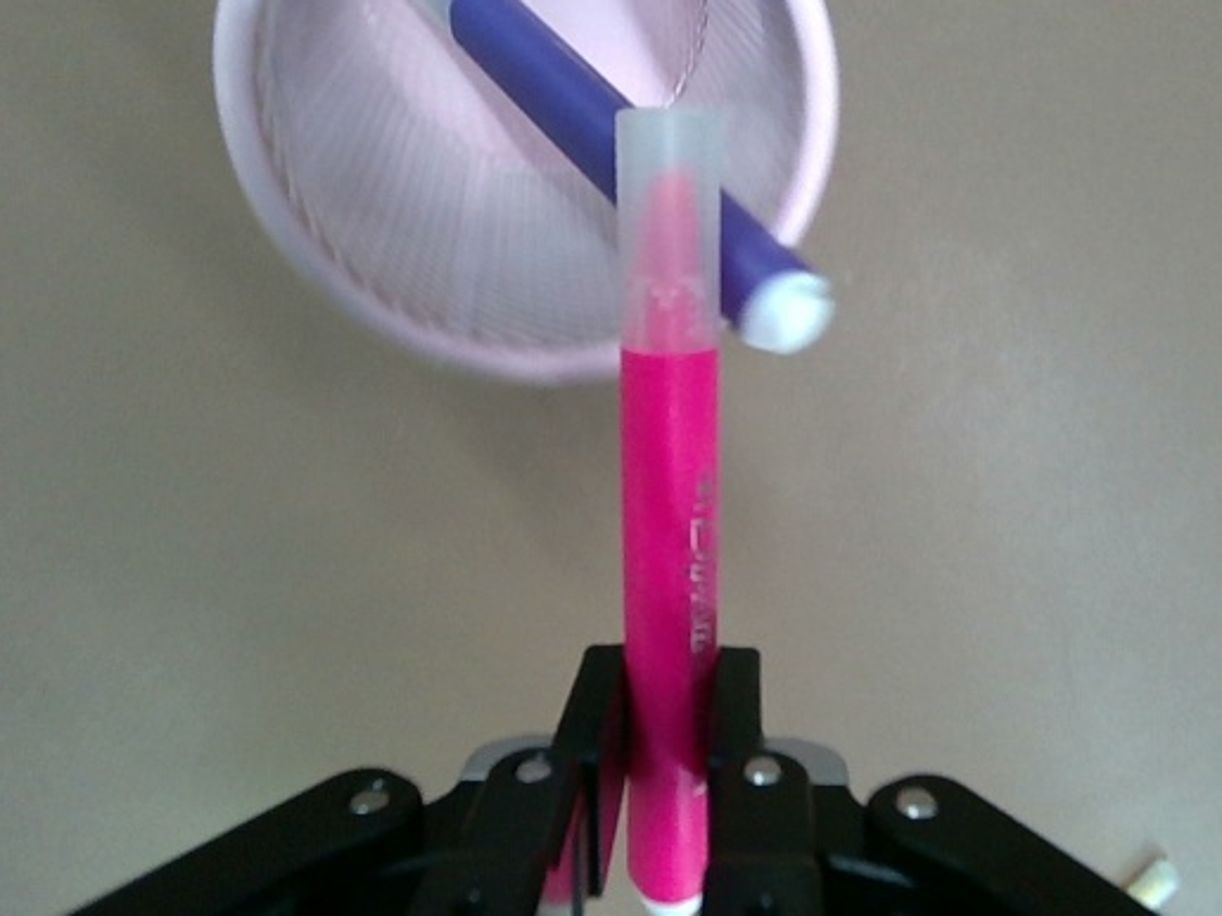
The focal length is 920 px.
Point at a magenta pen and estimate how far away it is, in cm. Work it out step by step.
Location: (670, 513)
Endpoints: (622, 514), (720, 514)
Size in the image = 720 − 622 = 98 px
Real size ≈ 1.5 cm
Depth = focal length × real size / size in the image = 920 × 1.5 / 98 = 14.1 cm
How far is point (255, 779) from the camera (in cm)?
33.8
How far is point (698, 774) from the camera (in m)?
0.145
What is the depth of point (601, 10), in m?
0.219
